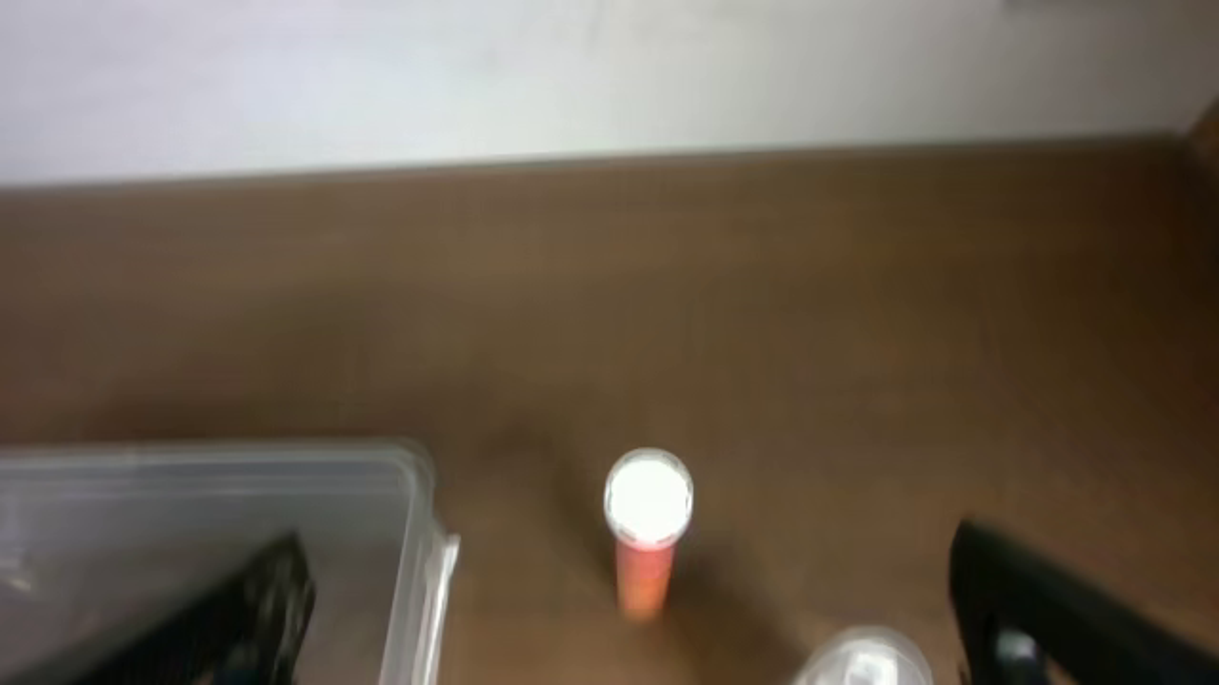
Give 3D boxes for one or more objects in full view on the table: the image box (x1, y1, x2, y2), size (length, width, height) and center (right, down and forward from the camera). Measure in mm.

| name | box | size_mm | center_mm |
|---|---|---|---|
| red bottle with white cap | [604, 449, 693, 620] | [106, 33, 138] | [24, 74, 318] |

